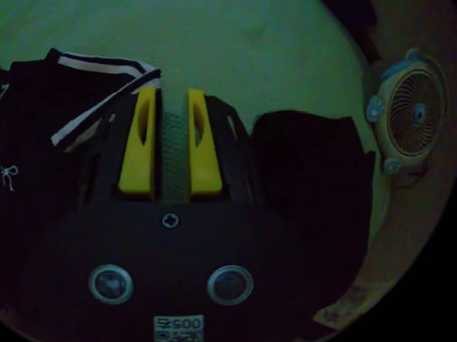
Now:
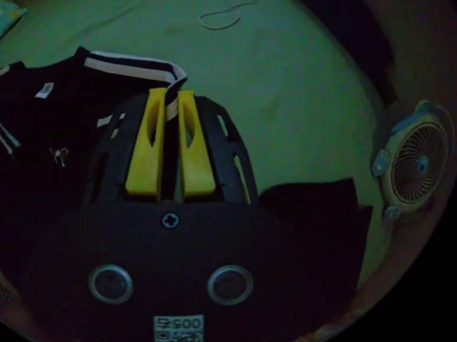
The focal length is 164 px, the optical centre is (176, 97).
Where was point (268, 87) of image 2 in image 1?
[250, 15]
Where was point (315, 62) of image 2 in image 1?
[297, 5]
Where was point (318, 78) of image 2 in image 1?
[302, 18]
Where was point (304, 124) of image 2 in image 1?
[293, 54]
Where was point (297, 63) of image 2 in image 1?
[279, 1]
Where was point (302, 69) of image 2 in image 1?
[285, 7]
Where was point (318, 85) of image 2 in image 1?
[302, 24]
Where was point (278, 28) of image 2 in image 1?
out of view
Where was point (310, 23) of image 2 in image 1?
out of view
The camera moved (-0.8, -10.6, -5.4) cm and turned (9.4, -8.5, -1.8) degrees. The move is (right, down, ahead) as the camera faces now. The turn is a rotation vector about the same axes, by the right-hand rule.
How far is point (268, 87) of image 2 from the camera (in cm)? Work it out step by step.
Match in image 1: (250, 15)
Lens distortion: too large to triangulate
Depth by eye: about 39.0 cm
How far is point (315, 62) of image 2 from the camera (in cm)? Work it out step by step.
Match in image 1: (297, 5)
Lens distortion: too large to triangulate
Depth by eye: about 44.4 cm
